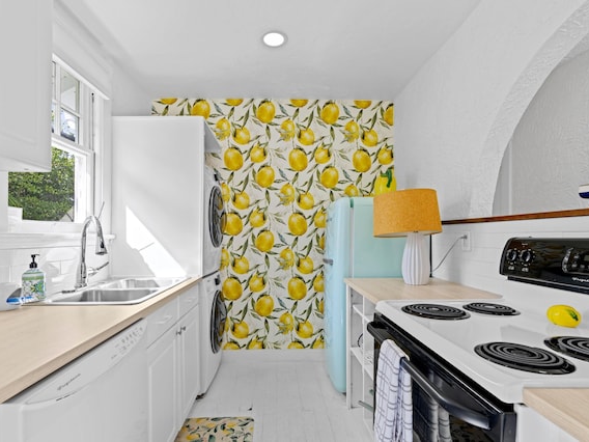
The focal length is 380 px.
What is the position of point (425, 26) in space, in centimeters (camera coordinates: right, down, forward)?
(80, -119, 233)

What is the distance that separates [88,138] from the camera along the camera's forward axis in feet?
8.18

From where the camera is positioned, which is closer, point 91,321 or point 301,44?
point 91,321

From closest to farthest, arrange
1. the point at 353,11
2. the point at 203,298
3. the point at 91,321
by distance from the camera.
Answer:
the point at 91,321 → the point at 353,11 → the point at 203,298

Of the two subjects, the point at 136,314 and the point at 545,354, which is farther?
the point at 136,314

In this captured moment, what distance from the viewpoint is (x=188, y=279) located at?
2.44m

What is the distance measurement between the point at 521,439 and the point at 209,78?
301cm

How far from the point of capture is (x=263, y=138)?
353 centimetres

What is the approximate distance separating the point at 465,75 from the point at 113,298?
2.48 metres

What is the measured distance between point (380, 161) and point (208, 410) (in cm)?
255

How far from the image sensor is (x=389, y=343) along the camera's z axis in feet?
4.57

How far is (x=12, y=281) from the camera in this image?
1.65m

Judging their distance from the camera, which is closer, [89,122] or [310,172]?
[89,122]

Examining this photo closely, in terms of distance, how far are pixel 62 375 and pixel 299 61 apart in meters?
2.50

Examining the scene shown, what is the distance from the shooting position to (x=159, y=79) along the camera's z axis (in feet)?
9.96

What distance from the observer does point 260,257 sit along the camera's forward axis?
3.50 metres

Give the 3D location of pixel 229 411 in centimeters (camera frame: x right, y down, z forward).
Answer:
(-44, 127, 249)

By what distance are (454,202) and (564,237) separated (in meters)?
0.97

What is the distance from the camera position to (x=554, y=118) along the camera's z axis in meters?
2.03

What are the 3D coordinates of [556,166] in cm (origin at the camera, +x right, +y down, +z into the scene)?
(131, -27, 193)

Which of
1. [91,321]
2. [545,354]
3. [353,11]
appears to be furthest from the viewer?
[353,11]

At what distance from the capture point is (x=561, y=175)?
1882mm

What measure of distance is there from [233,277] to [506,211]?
7.43 ft
